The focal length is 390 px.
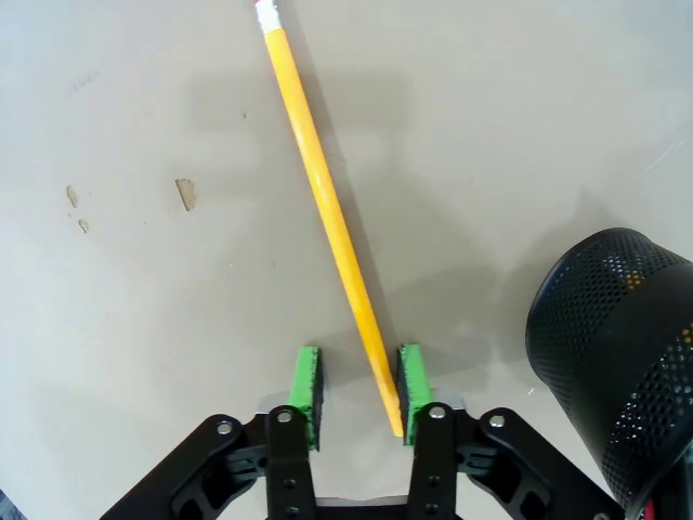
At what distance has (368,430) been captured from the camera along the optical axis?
0.172m

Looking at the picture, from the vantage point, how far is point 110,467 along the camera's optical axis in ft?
0.639

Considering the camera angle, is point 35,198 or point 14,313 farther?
point 14,313

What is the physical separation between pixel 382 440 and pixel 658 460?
0.128 meters

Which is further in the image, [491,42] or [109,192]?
[109,192]

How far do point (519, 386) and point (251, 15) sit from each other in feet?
0.619

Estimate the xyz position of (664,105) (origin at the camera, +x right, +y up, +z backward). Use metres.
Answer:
(0.138, 0.069, -0.118)

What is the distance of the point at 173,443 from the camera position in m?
0.181

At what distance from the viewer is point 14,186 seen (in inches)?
5.50

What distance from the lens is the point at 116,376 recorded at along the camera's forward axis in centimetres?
16.9

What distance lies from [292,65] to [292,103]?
1.4 cm

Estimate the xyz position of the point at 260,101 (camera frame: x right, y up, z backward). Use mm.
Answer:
(-30, 58, -128)

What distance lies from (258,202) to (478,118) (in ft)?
0.279

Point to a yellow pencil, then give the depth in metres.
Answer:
[324,206], 0.135 metres

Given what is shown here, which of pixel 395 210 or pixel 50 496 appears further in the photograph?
pixel 50 496

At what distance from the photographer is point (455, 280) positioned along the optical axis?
0.482 feet

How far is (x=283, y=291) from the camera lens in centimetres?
15.1

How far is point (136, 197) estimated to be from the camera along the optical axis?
141 millimetres
